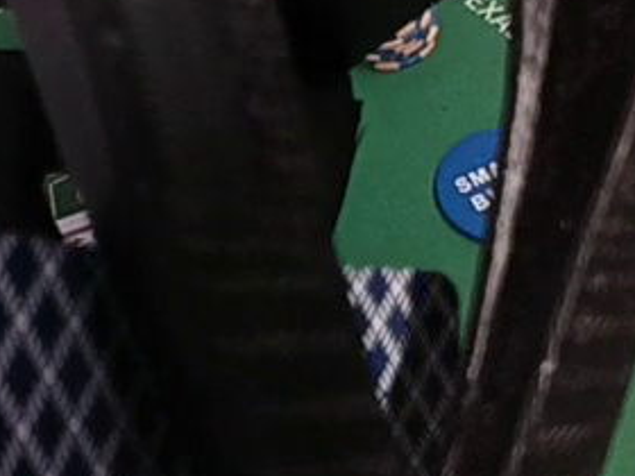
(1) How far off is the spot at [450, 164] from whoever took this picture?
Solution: Around 29.1 cm.
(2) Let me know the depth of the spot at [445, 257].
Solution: Around 27.6 cm.
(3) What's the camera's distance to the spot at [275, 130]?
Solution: Around 3.5 cm.
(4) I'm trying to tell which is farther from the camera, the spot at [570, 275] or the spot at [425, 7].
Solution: The spot at [425, 7].
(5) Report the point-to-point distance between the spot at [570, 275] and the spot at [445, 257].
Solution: Around 23.2 cm.
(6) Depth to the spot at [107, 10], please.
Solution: Around 3.3 cm.
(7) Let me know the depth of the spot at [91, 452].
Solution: Around 4.1 cm.
